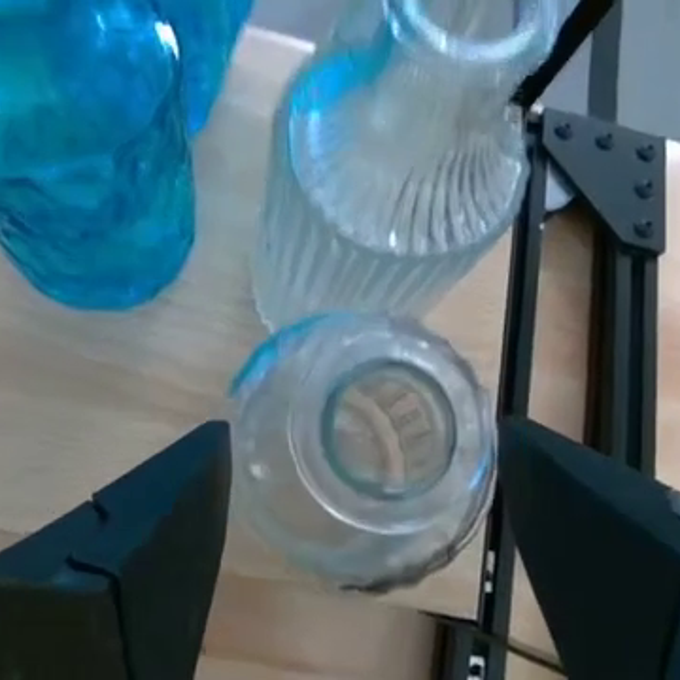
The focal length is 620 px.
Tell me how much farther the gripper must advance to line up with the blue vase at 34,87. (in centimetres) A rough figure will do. roughly 5 cm
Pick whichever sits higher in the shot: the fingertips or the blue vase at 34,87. the blue vase at 34,87
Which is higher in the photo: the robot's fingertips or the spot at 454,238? the spot at 454,238
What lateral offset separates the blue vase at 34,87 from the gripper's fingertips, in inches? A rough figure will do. left 3 in
